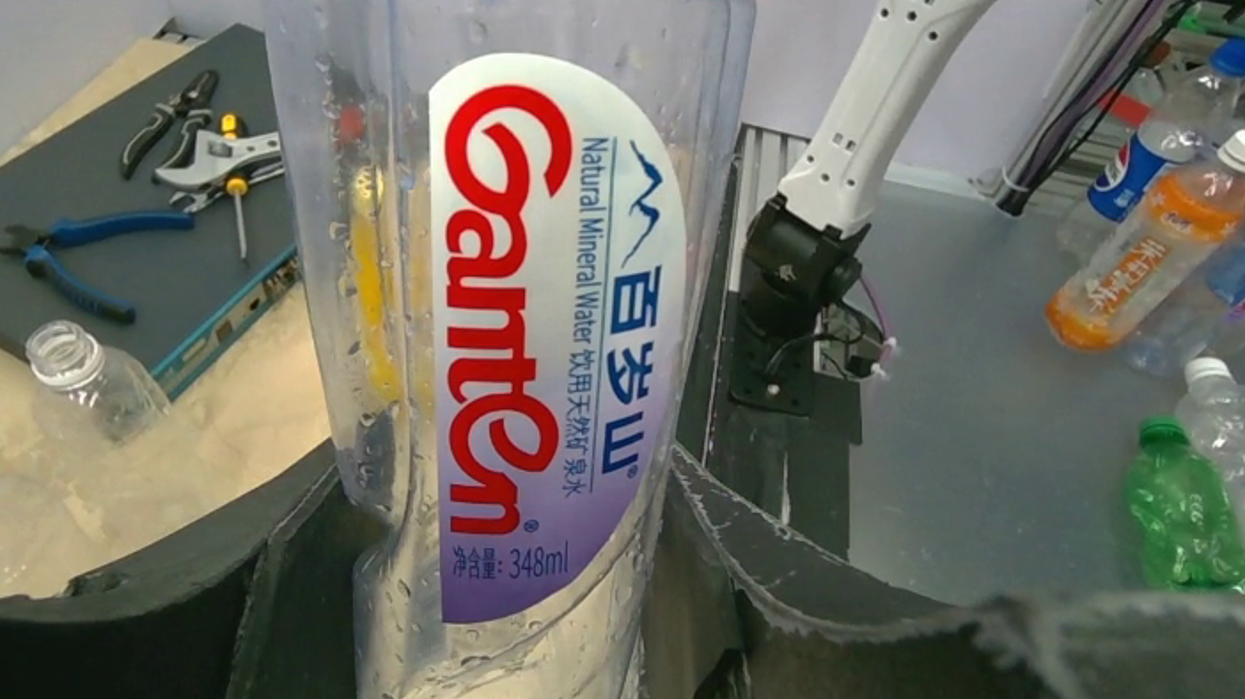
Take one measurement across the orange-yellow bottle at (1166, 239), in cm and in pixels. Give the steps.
Physical size: about 6.3 cm
Edge pixels: (1137, 211), (1194, 267)
Size in pixels = sqrt((1194 - 1137)^2 + (267 - 211)^2) = 80 px
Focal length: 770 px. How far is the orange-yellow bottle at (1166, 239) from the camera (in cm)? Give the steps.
Distance from the camera = focal length * physical size / size in pixels = 770 * 6.3 / 80 = 60.6 cm
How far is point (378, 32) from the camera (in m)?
0.069
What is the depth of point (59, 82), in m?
0.823
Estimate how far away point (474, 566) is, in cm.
9.3
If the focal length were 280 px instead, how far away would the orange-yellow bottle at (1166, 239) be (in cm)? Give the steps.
Distance from the camera = focal length * physical size / size in pixels = 280 * 6.3 / 80 = 22.1 cm
